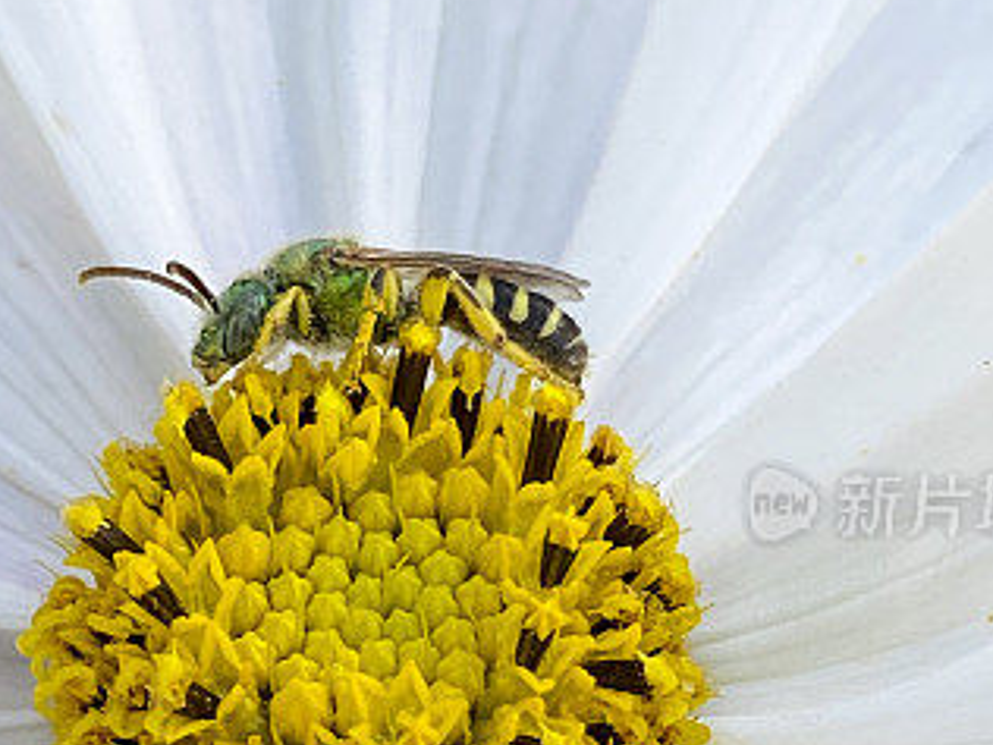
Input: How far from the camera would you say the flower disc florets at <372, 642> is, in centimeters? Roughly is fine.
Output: Its depth is about 8 cm.
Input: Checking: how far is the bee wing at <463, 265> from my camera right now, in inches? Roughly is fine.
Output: Its depth is about 3 in.
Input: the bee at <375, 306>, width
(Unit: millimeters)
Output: Looks like 2 mm.
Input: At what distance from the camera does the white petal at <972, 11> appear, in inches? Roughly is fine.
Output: It's 4 in away.
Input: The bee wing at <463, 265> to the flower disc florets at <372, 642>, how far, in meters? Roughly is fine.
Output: About 0.01 m apart.
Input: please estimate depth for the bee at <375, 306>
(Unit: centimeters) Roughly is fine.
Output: 9 cm from the camera.
